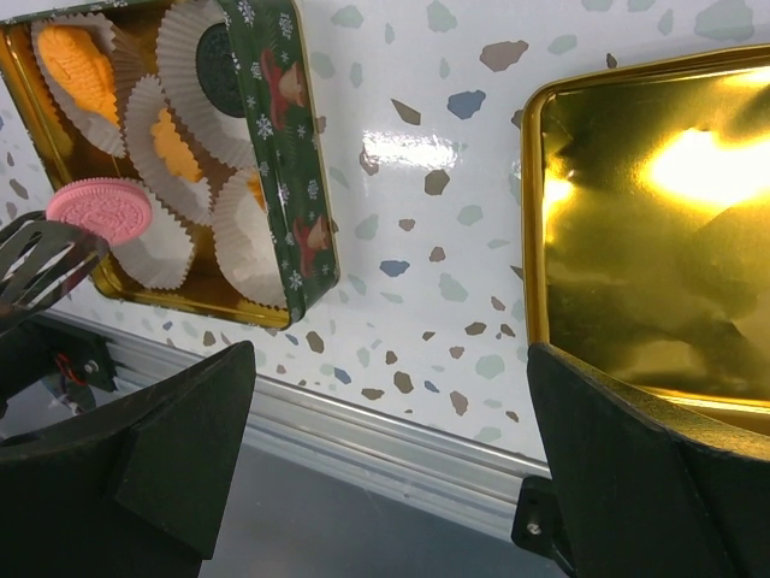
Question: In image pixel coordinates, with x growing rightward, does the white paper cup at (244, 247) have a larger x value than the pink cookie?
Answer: yes

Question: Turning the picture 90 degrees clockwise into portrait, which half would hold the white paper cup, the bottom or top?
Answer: top

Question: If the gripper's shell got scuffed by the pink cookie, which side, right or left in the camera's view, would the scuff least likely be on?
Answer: right

